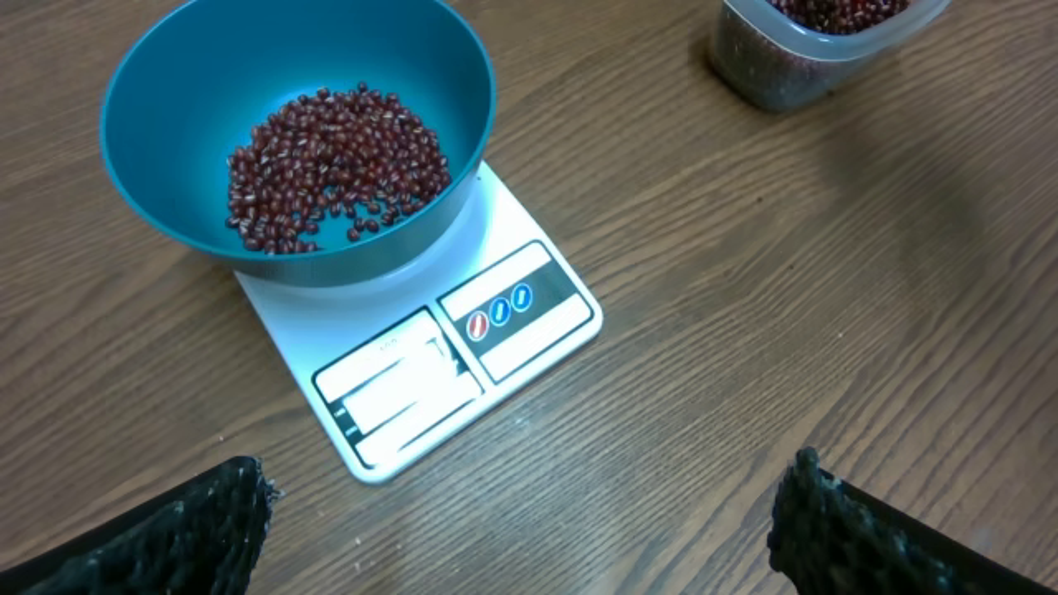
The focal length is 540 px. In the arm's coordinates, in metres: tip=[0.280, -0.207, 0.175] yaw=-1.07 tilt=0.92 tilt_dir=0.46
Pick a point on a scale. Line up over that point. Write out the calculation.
Scale: at (414, 346)
Going straight down, the gripper lands at: (504, 538)
Error right in the picture ~ -0.049 m
Error up in the picture ~ 0.088 m
Picture right, in the arm's axes = (cos(yaw), sin(yaw)) = (cos(-1.07), sin(-1.07)) = (0.480, -0.877)
Picture up, in the arm's axes = (-sin(yaw), cos(yaw)) = (0.877, 0.480)
Move = error right * picture right + error up * picture up = -0.049 * (0.480, -0.877) + 0.088 * (0.877, 0.480) = (0.054, 0.085) m
Goal = tip + move = (0.280, -0.207) + (0.054, 0.085) = (0.334, -0.122) m
Length of the move = sqrt(0.054**2 + 0.085**2) = 0.101 m
Lined up before moving (within 0.02 m)? 0.101 >= 0.02, so no
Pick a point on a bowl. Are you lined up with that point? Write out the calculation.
Bowl: at (233, 55)
Going straight down, the gripper lands at: (504, 538)
Error right in the picture ~ -0.150 m
Error up in the picture ~ 0.224 m
Picture right, in the arm's axes = (cos(yaw), sin(yaw)) = (cos(-1.07), sin(-1.07)) = (0.480, -0.877)
Picture up, in the arm's axes = (-sin(yaw), cos(yaw)) = (0.877, 0.480)
Move = error right * picture right + error up * picture up = -0.150 * (0.480, -0.877) + 0.224 * (0.877, 0.480) = (0.124, 0.239) m
Goal = tip + move = (0.280, -0.207) + (0.124, 0.239) = (0.404, 0.032) m
Length of the move = sqrt(0.124**2 + 0.239**2) = 0.269 m
Lined up (within 0.02 m)? 0.269 >= 0.02, so no
